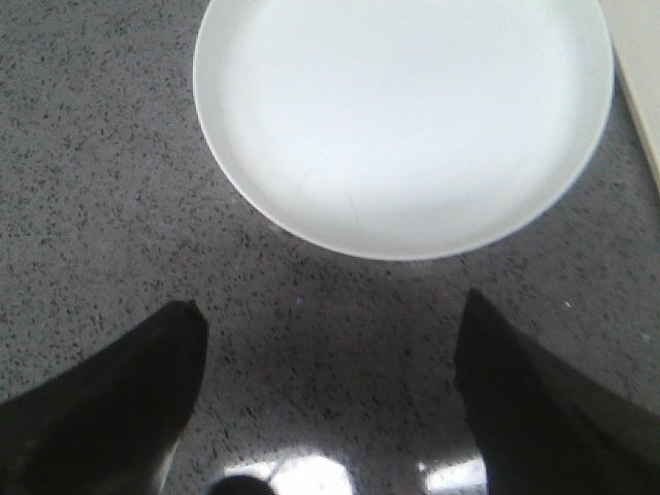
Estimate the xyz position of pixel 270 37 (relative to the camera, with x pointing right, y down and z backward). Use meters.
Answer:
(-0.031, -0.096, -0.261)

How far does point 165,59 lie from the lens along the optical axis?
26.7cm

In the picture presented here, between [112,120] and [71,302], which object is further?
[112,120]

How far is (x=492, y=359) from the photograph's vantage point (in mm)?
99

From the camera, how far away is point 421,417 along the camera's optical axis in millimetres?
203

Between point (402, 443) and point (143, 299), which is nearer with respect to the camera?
point (402, 443)

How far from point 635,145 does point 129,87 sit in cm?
24.6

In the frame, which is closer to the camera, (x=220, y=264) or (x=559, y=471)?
(x=559, y=471)

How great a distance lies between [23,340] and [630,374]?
0.258 m

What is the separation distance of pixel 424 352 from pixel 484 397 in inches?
4.33

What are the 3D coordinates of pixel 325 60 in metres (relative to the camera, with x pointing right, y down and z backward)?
(-0.003, -0.083, -0.255)

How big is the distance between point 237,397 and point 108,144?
0.140 meters

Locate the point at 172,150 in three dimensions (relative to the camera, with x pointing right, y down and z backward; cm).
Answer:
(-7.8, -3.7, -25.1)

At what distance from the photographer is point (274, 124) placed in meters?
0.246

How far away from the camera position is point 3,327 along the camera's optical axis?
23.3 cm

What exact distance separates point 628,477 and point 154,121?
0.246 metres

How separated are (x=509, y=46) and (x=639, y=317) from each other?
0.444 ft

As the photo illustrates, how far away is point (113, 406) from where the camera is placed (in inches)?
3.10

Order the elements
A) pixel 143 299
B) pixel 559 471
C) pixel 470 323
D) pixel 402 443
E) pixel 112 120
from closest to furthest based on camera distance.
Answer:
pixel 559 471
pixel 470 323
pixel 402 443
pixel 143 299
pixel 112 120

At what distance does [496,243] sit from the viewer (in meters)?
0.221

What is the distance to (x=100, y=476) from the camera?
0.248ft

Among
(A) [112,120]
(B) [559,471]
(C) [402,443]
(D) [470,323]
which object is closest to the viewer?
(B) [559,471]

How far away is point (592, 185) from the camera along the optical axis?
0.225 meters
